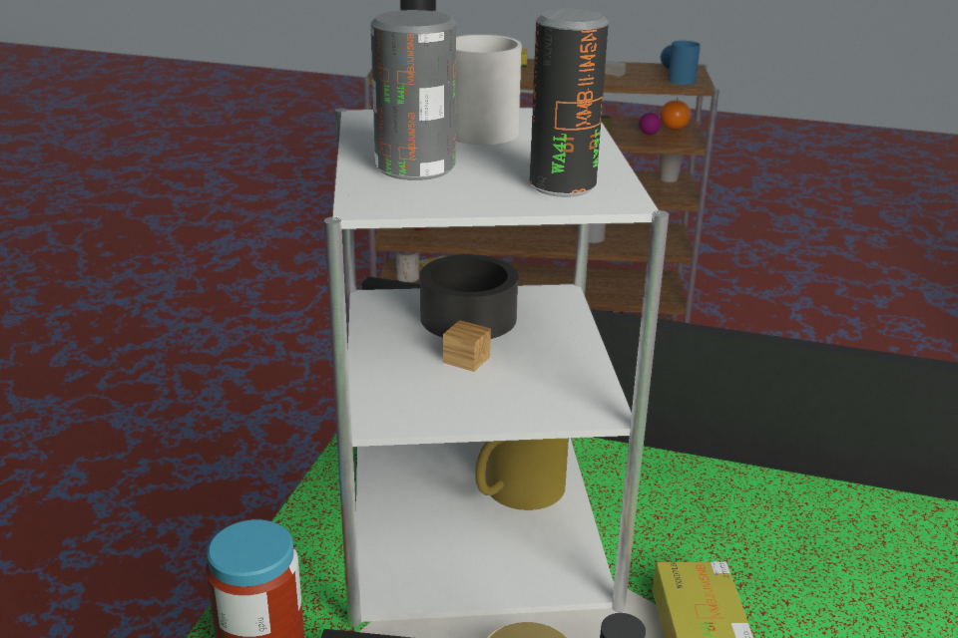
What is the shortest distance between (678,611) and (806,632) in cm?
12.9

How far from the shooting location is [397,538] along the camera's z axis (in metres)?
1.035

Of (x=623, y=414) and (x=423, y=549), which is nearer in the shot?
(x=623, y=414)

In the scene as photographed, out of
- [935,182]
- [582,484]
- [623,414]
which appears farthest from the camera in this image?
[935,182]

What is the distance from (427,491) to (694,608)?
0.316m

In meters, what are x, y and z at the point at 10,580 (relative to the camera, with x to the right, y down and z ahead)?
(-0.940, 0.526, 2.079)

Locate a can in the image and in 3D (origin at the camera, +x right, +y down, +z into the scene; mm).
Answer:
(414,94), at (-49, -172, 794)

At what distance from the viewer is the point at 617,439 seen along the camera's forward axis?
1247 mm

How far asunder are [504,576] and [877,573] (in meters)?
0.366

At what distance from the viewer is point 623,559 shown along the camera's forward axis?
0.929 meters

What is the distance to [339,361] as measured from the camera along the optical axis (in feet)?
2.642

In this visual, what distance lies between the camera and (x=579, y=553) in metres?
1.019

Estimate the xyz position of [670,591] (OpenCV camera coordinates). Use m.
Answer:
(0.172, 0.246, 0.934)

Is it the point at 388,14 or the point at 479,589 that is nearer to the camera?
the point at 388,14

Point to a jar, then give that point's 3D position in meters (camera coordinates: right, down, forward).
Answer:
(254, 582), at (-0.182, 0.214, 0.841)

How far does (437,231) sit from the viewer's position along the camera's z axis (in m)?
2.863

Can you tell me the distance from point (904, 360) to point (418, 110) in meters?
0.622

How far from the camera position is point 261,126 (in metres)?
4.693

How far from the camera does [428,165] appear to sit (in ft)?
2.702
